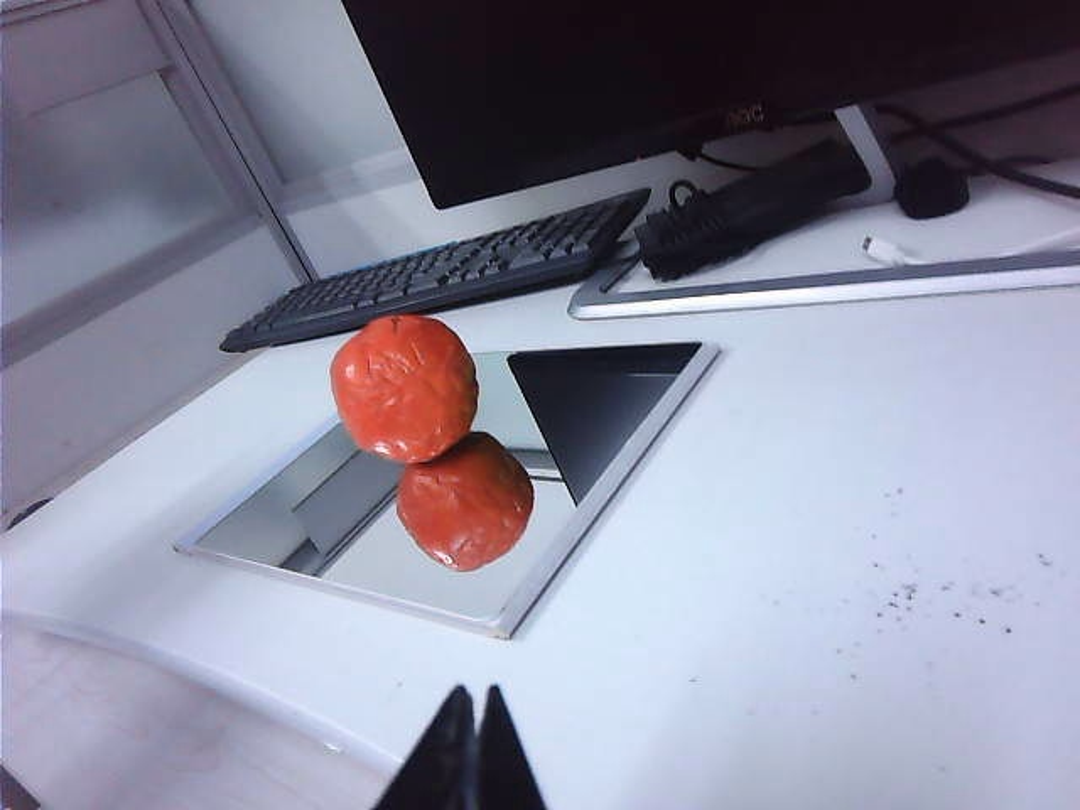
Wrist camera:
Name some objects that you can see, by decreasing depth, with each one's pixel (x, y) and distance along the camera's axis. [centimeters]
black keyboard: [561, 247]; 57.9 cm
black computer monitor: [486, 98]; 51.2 cm
black cable: [923, 127]; 47.2 cm
black cable: [1013, 108]; 46.2 cm
black power adapter: [932, 188]; 43.5 cm
white cable: [880, 250]; 40.5 cm
square mirror: [577, 422]; 38.4 cm
red ball: [405, 388]; 36.5 cm
red ball: [466, 508]; 34.4 cm

